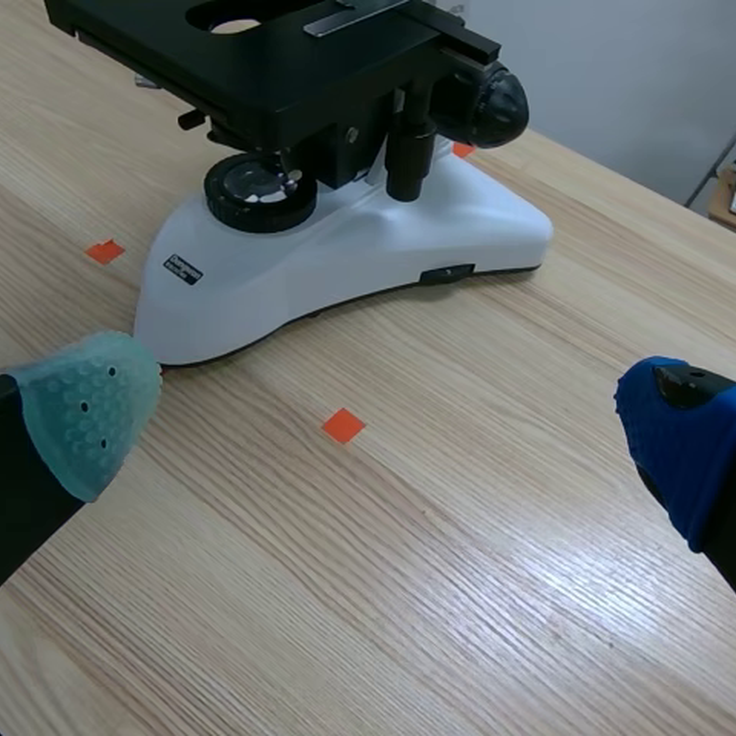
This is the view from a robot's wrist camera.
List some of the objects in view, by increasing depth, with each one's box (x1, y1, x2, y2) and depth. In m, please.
- orange square sticker: [324, 409, 366, 445]; 0.362 m
- white and black microscope: [46, 0, 552, 366]; 0.382 m
- orange square sticker: [86, 239, 124, 265]; 0.412 m

